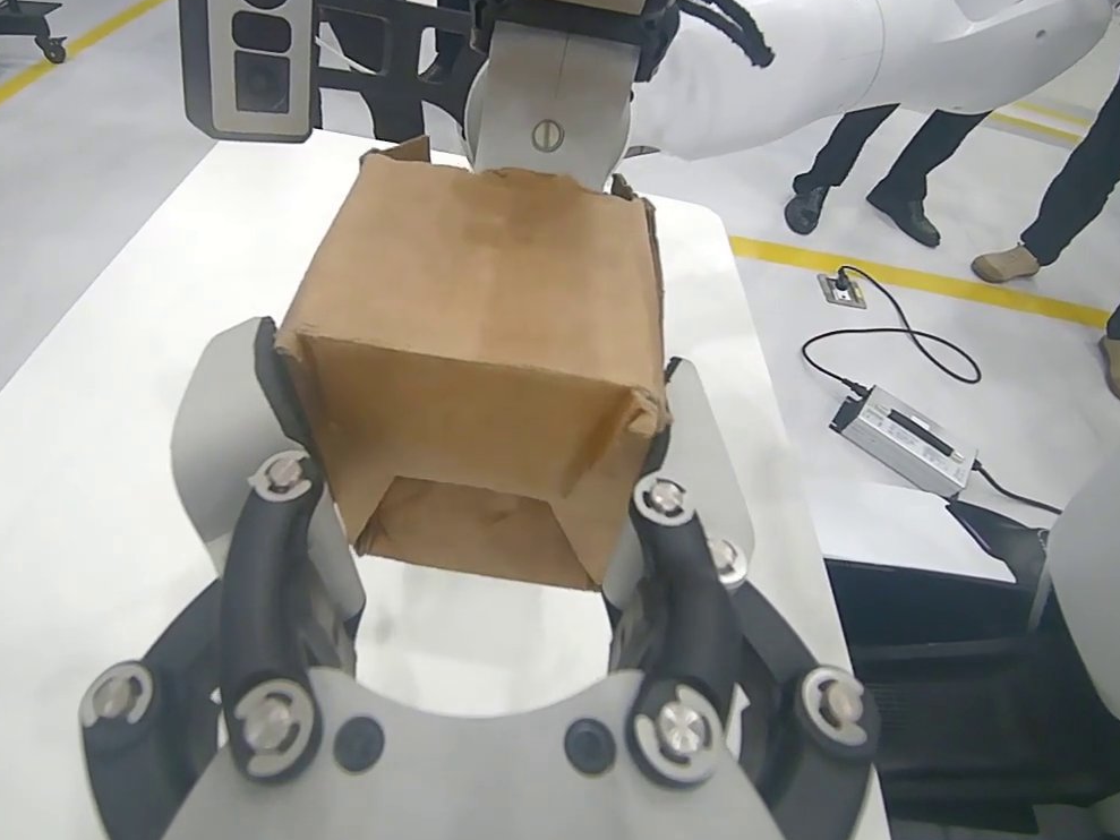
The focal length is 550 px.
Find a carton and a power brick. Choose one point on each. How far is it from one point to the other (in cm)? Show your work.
Carton: at (478, 323), depth ≈ 10.7 cm
Power brick: at (903, 430), depth ≈ 114.6 cm
Gap across the image ≈ 93.5 cm
Depth gap = 114.6 − 10.7 = 103.9 cm
Distance = √(gap across the image² + depth gap²) = √(93.5² + 103.9²) = 139.8 cm
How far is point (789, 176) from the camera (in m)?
1.945
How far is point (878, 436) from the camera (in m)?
1.147
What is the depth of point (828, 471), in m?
1.150
